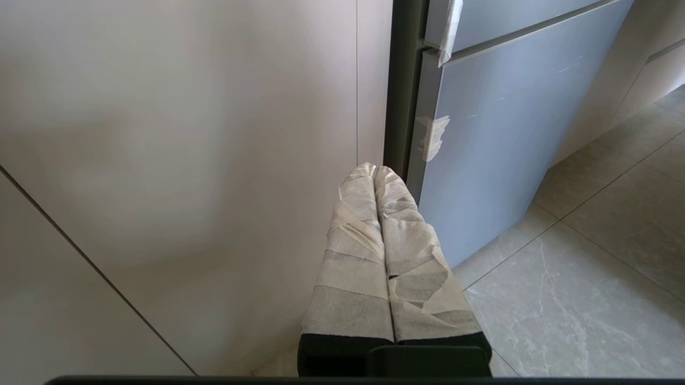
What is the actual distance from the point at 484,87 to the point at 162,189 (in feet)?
1.83

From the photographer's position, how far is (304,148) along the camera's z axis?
58.9 cm

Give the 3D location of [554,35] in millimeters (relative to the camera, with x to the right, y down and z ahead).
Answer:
(410, -303, 672)

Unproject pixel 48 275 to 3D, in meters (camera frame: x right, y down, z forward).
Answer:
(-0.378, 0.107, 0.463)

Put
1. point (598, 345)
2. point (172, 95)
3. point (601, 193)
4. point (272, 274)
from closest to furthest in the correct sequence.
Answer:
point (172, 95) < point (272, 274) < point (598, 345) < point (601, 193)

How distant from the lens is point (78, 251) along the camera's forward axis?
466 mm

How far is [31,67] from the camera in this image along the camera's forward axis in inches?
13.05

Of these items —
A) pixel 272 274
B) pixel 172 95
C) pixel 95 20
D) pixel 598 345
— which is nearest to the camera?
pixel 95 20

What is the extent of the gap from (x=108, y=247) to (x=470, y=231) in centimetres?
89.1

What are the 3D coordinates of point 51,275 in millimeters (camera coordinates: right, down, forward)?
(-376, 107, 465)

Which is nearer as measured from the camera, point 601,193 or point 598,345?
point 598,345

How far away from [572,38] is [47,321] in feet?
3.42

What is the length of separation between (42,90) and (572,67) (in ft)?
3.12

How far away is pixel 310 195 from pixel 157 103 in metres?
0.32

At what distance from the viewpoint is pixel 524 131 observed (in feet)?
2.79

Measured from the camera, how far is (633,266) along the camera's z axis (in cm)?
117.0

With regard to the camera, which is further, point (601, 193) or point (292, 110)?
point (601, 193)

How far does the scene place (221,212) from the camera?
0.57 meters

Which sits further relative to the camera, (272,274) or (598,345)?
(598,345)

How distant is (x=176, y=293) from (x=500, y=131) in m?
0.73

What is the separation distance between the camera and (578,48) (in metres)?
0.77

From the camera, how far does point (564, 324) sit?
1047 mm

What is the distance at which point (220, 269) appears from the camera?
646 millimetres
